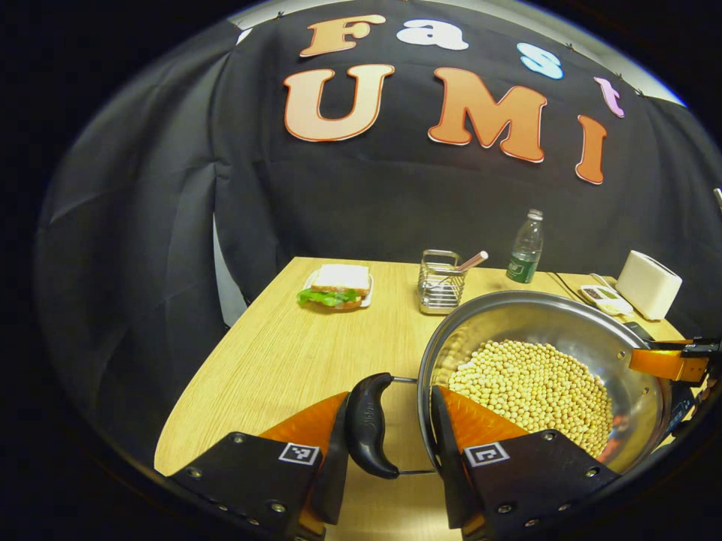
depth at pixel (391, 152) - 23.7 inches
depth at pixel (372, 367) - 12.5 inches
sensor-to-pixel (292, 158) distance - 25.7 inches
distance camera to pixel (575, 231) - 23.5 inches
